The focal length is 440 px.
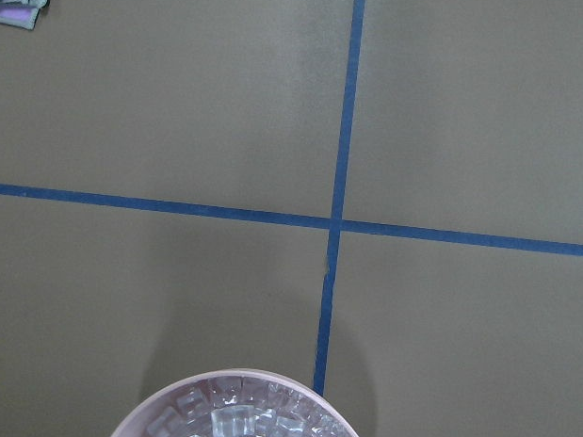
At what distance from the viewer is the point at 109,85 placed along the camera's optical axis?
1.351ft

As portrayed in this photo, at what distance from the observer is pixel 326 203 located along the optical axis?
39.3 centimetres

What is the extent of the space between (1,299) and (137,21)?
0.947 ft

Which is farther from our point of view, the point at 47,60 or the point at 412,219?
the point at 47,60

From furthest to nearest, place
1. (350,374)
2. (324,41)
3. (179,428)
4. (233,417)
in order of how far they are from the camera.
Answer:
(324,41), (350,374), (179,428), (233,417)

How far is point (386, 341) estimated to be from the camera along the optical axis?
1.246ft

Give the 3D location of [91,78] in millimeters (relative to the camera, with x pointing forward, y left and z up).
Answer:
(413, 189, 133)

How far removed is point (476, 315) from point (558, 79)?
0.226 m

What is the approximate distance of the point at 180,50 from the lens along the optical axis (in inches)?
16.20

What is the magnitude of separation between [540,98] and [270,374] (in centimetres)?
33.4

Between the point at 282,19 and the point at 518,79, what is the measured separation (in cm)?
22.4

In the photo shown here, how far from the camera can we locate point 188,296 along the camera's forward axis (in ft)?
1.284

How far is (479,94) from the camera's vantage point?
1.291ft

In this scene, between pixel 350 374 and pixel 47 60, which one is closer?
pixel 350 374

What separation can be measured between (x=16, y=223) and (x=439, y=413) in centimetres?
41.7

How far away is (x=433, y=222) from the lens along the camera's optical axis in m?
0.386

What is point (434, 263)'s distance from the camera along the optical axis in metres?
0.383

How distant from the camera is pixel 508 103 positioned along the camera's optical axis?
391 millimetres

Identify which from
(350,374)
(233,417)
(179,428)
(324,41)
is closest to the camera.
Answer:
(233,417)

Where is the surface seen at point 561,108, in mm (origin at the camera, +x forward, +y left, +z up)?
(389, -243, 99)

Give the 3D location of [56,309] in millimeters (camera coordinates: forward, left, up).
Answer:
(396, 213, -83)

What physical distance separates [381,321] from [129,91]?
31.4cm

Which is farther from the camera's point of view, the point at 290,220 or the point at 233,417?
the point at 290,220
